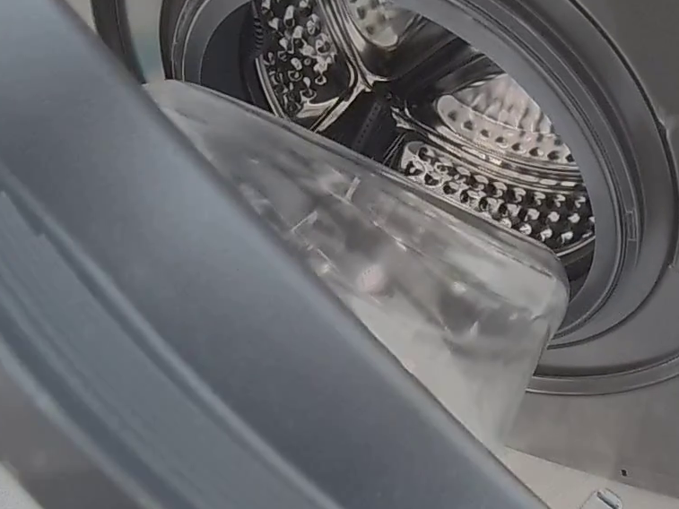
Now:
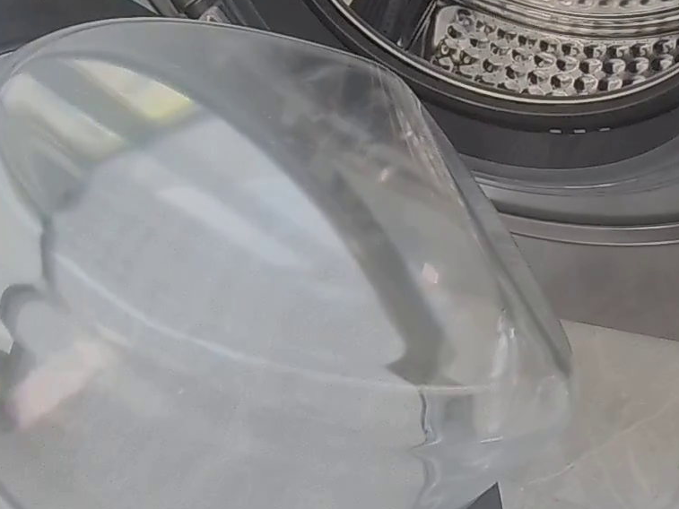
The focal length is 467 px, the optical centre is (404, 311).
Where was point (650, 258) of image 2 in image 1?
[543, 402]
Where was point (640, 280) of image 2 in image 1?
[539, 417]
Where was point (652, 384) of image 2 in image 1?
[554, 507]
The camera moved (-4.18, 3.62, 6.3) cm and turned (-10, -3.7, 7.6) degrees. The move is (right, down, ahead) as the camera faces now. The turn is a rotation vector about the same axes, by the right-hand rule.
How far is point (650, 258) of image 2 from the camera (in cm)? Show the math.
Same point in image 1: (543, 402)
Lens distortion: too large to triangulate
Estimated depth ≈ 36.6 cm
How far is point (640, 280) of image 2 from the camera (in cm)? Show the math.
Same point in image 1: (539, 417)
Lens distortion: too large to triangulate
Estimated depth ≈ 40.8 cm
